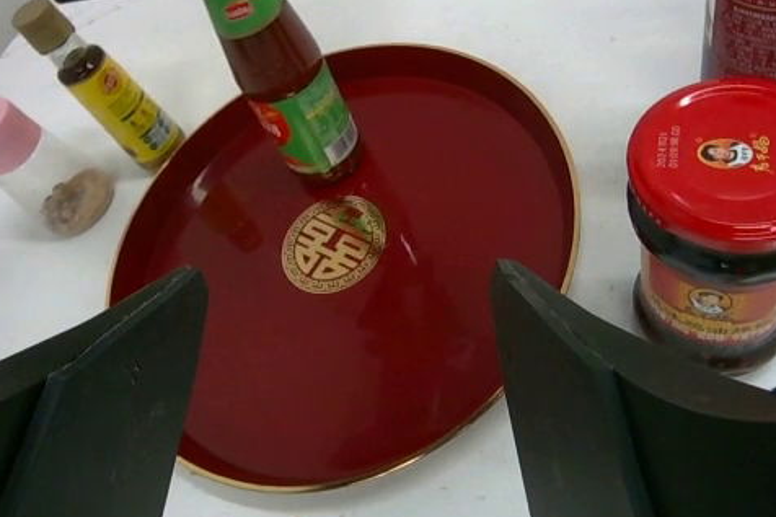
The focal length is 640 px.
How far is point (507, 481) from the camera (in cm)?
29.6
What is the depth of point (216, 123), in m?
0.48
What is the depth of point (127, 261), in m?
0.43
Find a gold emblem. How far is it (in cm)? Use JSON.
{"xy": [335, 242], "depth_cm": 40.5}
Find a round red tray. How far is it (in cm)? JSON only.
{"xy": [349, 359], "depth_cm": 35.5}
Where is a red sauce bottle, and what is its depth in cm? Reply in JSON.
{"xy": [276, 59], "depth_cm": 35.3}
